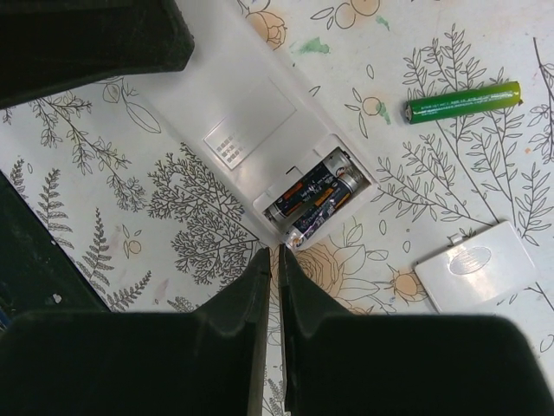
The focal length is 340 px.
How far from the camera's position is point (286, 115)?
0.458ft

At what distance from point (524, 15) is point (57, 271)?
261 millimetres

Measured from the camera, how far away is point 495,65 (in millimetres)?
142

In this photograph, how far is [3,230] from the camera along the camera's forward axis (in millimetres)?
191

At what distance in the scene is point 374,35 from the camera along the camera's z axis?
144 mm

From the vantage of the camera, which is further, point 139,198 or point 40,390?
point 139,198

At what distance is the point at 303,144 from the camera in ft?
0.468

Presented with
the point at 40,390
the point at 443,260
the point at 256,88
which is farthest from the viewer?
the point at 443,260

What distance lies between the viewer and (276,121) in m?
0.141

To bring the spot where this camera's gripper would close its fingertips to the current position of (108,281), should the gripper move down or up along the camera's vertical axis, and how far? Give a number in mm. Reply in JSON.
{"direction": "down", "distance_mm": 20}

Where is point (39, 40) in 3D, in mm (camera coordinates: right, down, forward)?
(-59, -43, 84)

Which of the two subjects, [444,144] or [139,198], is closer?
[444,144]

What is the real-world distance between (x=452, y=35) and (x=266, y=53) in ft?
0.258

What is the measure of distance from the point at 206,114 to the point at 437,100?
96 millimetres

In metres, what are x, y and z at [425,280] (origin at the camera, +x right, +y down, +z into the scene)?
(0.072, 0.033, 0.165)

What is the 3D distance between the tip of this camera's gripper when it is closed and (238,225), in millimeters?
32

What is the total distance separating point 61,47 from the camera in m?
0.089

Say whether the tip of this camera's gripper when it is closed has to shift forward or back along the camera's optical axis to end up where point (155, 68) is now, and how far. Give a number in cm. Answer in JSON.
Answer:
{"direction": "back", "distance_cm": 3.4}

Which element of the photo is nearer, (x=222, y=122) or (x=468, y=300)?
(x=222, y=122)

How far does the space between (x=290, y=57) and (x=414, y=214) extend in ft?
0.302

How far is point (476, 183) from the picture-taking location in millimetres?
155

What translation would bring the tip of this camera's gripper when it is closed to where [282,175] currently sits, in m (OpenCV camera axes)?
(0.004, -0.035, -0.002)

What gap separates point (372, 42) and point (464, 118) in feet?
0.171

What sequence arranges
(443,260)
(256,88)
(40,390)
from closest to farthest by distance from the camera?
1. (40,390)
2. (256,88)
3. (443,260)

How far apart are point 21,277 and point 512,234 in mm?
266

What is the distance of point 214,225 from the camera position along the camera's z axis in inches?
6.85

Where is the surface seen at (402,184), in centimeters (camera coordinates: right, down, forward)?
(5.8, -1.3, 15.9)
